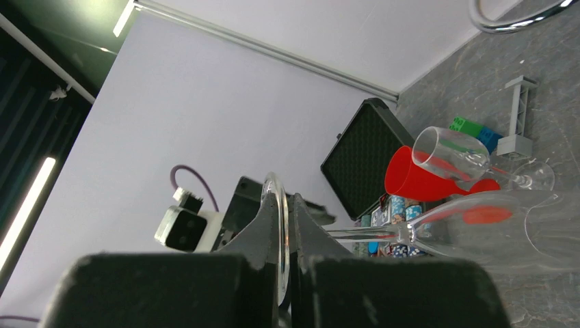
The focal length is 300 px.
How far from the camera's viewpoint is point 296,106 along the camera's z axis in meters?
1.008

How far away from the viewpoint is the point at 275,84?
1009 millimetres

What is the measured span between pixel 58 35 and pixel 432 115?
2243mm

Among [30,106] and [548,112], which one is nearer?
[548,112]

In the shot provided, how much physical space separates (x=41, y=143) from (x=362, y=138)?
100.71 inches

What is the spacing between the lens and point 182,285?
32 mm

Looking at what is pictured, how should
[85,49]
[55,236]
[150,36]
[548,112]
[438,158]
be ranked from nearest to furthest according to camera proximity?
1. [438,158]
2. [548,112]
3. [55,236]
4. [150,36]
5. [85,49]

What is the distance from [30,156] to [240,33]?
217.1cm

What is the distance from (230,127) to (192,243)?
2.192ft

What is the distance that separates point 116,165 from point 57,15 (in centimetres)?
143.4

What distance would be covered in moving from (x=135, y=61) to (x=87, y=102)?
2089 mm

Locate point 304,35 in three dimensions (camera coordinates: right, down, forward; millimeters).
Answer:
(50, -401, 913)

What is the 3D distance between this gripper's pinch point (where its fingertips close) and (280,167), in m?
0.811

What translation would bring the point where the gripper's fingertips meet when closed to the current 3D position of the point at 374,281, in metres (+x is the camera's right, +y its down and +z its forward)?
(0.011, -0.004, -0.117)

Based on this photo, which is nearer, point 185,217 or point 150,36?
point 185,217

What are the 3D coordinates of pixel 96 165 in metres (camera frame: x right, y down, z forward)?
(-0.565, 0.002, 0.861)

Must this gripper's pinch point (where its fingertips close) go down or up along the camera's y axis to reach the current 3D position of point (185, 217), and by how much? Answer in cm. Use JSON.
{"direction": "down", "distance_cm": 4.0}

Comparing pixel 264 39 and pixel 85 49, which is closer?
pixel 264 39

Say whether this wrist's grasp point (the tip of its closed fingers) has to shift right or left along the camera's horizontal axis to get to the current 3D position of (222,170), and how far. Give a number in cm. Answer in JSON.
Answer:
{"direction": "left", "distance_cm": 20.5}

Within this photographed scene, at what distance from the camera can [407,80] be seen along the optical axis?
0.965 m

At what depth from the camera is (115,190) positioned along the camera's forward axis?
0.858m

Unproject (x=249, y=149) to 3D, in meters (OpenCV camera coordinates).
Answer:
(-0.126, -0.048, 0.952)

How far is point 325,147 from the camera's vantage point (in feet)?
3.284

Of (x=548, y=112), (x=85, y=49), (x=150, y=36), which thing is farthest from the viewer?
(x=85, y=49)

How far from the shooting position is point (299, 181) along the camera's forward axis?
964 millimetres

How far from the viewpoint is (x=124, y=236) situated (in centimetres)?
84.1

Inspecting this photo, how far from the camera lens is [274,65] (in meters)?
1.020
